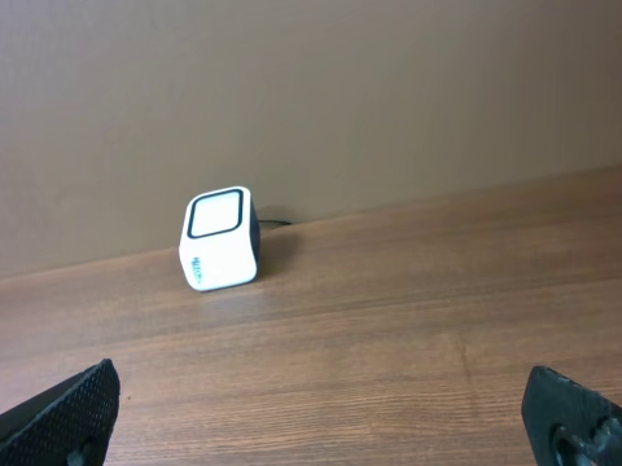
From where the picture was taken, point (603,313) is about 33 centimeters away.
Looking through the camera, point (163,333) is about 46 centimeters away.
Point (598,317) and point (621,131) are 35 centimeters apart.
